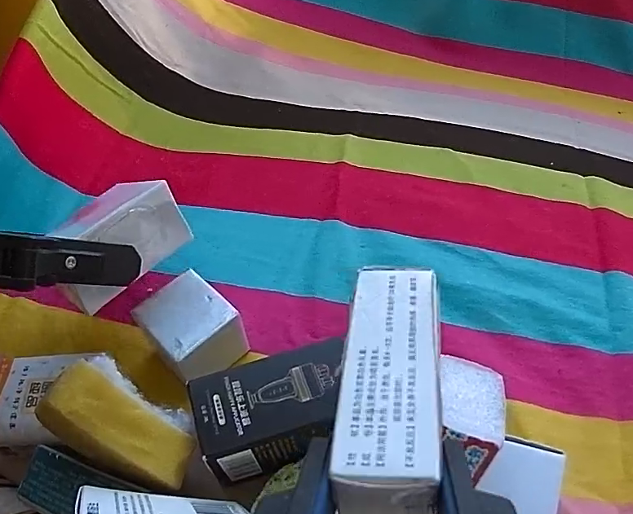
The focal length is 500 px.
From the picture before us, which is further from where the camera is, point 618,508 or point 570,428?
point 570,428

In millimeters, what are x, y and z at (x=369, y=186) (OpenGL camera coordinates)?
(37, 51, -357)

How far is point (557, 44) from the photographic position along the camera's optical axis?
0.48 meters

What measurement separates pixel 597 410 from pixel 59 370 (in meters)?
0.28

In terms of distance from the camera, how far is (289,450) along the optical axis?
20.0cm

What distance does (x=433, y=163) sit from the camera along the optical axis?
1.224 ft

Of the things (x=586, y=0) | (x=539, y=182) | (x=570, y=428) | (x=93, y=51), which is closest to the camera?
(x=570, y=428)

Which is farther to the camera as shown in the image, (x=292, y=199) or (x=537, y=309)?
(x=292, y=199)

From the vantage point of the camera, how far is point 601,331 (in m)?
0.25

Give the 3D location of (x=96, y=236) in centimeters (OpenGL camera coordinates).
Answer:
(-9.4, 1.1, -19.9)

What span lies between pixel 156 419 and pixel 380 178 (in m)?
0.24

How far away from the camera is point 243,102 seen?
0.46m

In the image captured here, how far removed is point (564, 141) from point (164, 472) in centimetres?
39.9

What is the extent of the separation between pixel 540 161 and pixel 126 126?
35.4cm

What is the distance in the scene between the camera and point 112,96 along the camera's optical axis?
41.4 cm

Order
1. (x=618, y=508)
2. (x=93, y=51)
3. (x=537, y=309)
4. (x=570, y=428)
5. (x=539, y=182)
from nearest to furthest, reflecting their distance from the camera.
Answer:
1. (x=618, y=508)
2. (x=570, y=428)
3. (x=537, y=309)
4. (x=539, y=182)
5. (x=93, y=51)

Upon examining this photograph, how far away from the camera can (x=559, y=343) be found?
250mm

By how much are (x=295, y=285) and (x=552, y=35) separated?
0.43 metres

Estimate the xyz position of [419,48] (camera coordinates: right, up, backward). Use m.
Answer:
(0.107, 0.236, -0.520)

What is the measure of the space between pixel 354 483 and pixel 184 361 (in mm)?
150

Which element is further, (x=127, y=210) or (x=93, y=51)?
(x=93, y=51)

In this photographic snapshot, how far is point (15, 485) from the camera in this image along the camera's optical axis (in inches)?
8.68

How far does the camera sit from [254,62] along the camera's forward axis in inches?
19.24
